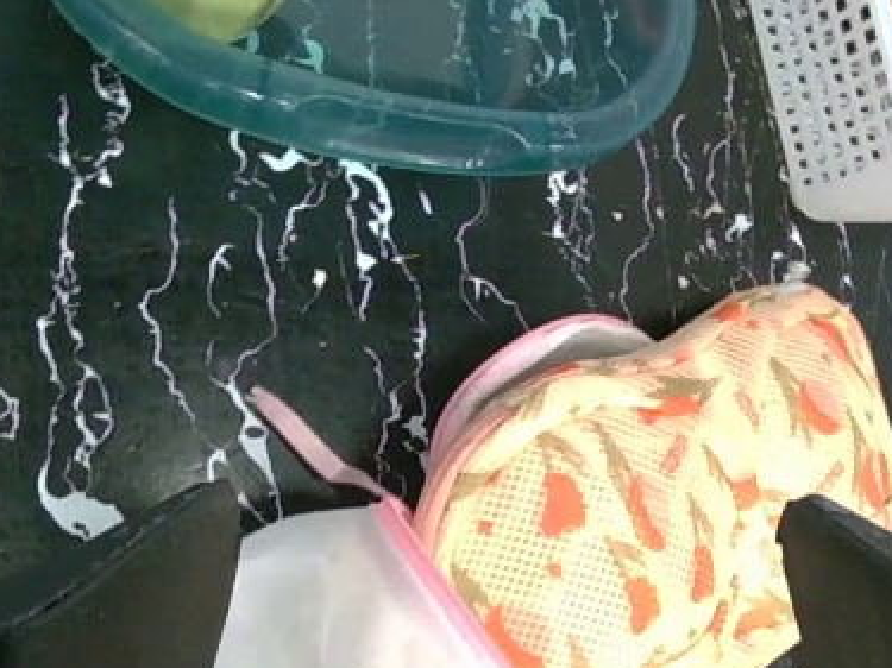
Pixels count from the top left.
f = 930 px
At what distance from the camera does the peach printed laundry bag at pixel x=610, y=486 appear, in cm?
Maybe 33.8 centimeters.
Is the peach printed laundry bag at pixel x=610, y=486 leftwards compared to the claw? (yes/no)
no
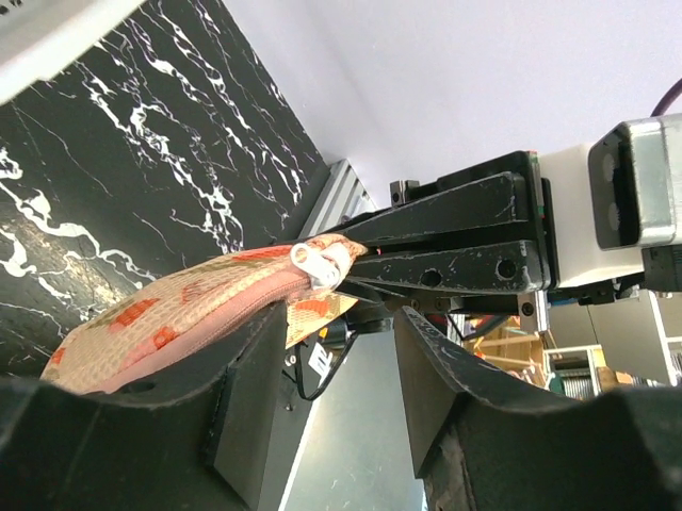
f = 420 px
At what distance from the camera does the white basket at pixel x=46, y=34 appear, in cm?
Maybe 24.6 centimeters.
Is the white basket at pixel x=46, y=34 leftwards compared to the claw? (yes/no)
yes
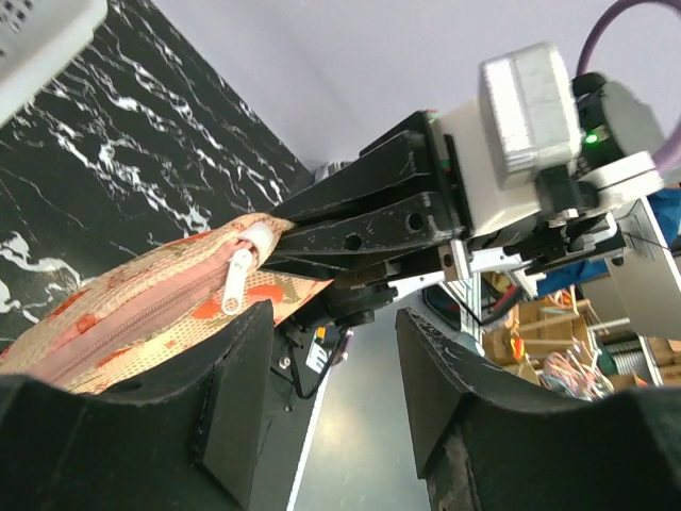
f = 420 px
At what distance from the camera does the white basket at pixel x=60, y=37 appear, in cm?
Maybe 32.7 centimeters.
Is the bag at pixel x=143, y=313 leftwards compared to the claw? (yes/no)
yes
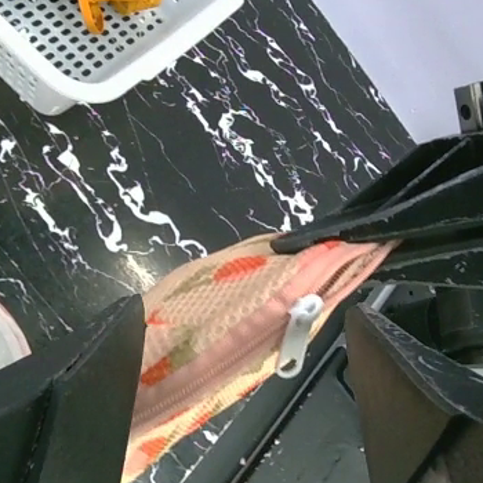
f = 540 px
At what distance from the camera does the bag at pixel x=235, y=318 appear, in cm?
Maybe 15.0 centimeters.
